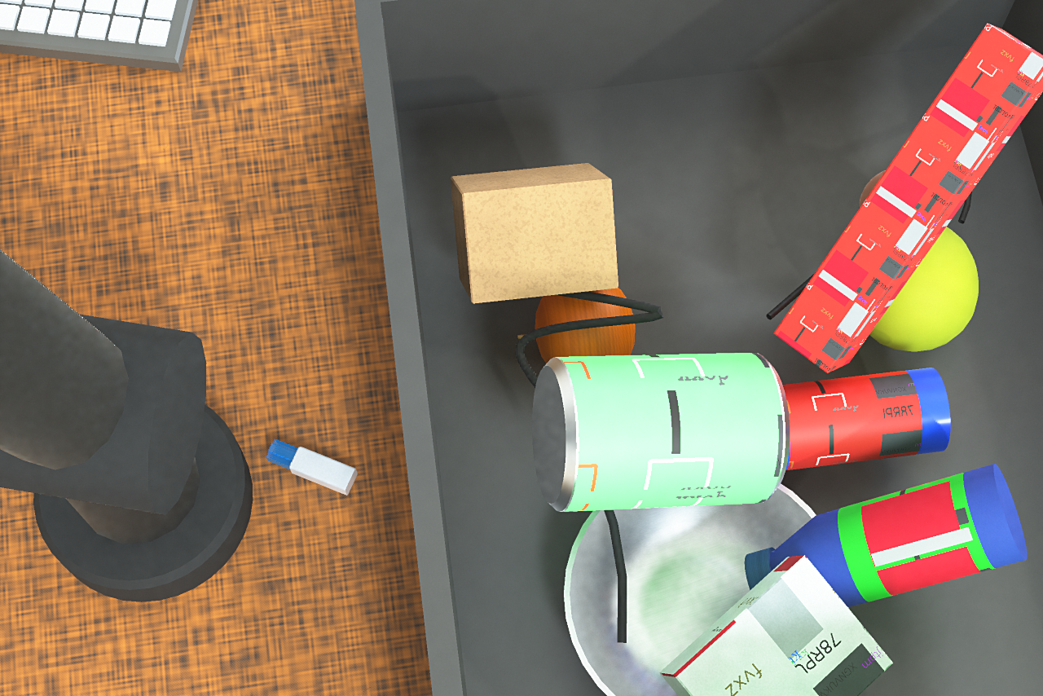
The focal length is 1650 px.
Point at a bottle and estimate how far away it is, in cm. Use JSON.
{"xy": [907, 538], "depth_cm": 79.8}
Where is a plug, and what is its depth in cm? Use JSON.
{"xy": [313, 466], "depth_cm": 91.1}
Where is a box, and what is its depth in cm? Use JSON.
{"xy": [781, 643], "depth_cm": 79.5}
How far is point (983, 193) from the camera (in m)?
0.982
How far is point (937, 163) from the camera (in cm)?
80.2
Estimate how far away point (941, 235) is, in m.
0.895
